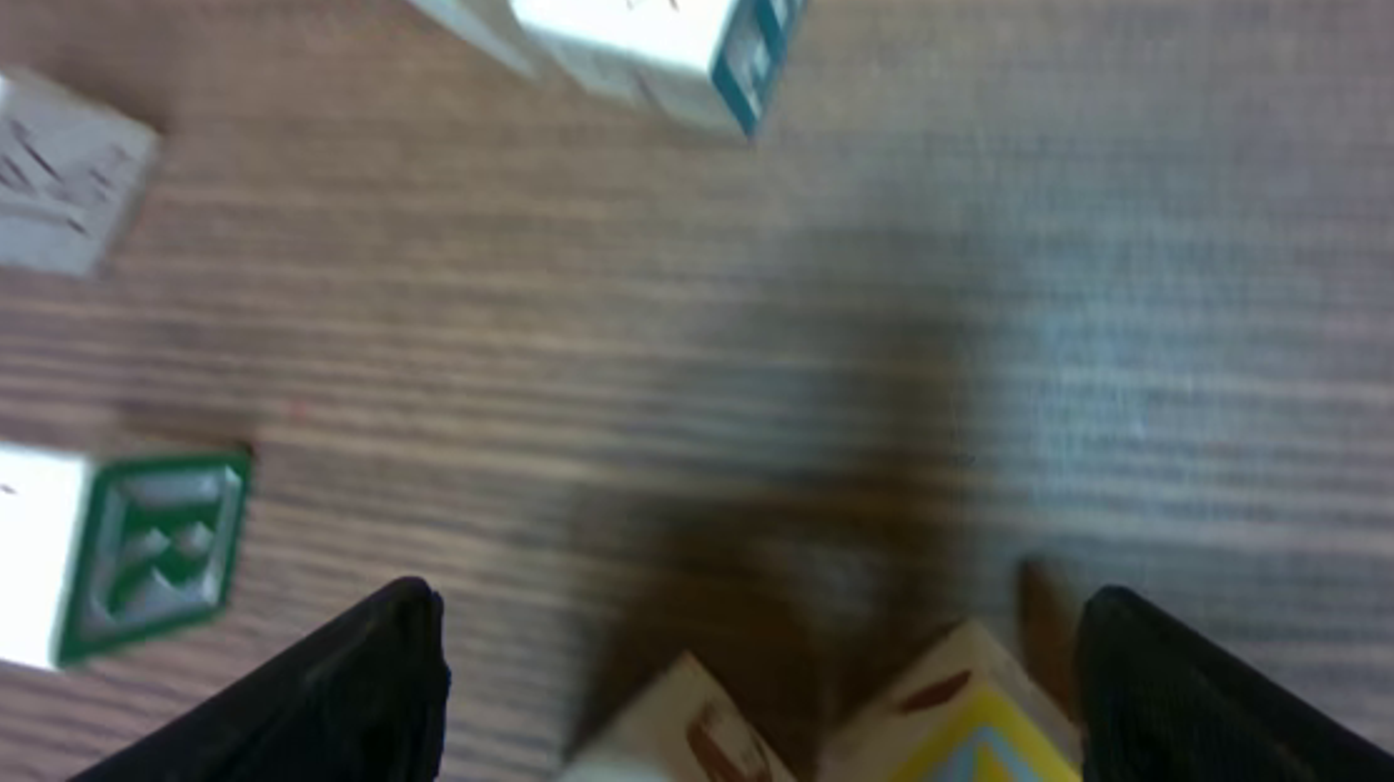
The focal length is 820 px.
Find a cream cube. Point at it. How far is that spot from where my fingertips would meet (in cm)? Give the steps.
Where the fingertips would meet: at (778, 626), depth ≈ 9.5 cm
Cream cube: at (66, 146), depth ≈ 13.9 cm
Ahead = object depth - fingertip depth = 13.9 - 9.5 = 4.4 cm
Right of the fingertips ≈ -12.3 cm
Down from the fingertips ≈ -6.6 cm
Straight-line distance = √(ahead² + right² + down²) = √(4.4² + (-12.3)² + (-6.6)²) = 14.6 cm
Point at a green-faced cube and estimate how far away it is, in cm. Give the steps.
Location: (111, 530)
Opposite edges: (112, 647), (117, 459)
Span in pixels = √((117 - 112)² + (647 - 459)²) = 188 px
Actual span ≈ 2.9 cm
Distance = focal length × actual span / span in pixels = 820 × 2.9 / 188 = 12.6 cm
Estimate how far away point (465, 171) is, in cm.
14.3
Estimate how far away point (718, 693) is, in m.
0.123
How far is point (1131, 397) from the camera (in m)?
0.121
